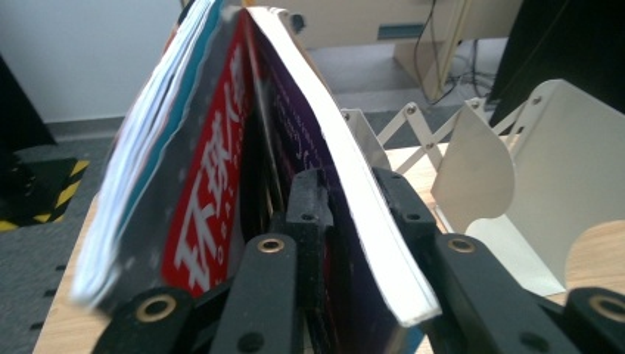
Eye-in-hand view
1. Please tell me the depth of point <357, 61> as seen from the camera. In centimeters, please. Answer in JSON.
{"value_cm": 205.3}
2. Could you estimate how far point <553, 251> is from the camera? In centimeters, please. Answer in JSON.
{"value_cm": 34.0}
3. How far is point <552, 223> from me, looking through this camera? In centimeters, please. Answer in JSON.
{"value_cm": 33.9}
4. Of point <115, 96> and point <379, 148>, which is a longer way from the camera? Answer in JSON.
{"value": "point <115, 96>"}
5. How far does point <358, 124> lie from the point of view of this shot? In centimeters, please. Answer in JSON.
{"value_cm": 29.2}
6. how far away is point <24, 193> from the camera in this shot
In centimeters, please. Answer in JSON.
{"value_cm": 122.3}
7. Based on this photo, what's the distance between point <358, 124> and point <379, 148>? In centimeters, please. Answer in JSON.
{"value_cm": 4.0}
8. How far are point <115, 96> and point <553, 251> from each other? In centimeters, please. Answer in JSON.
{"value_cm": 162.9}
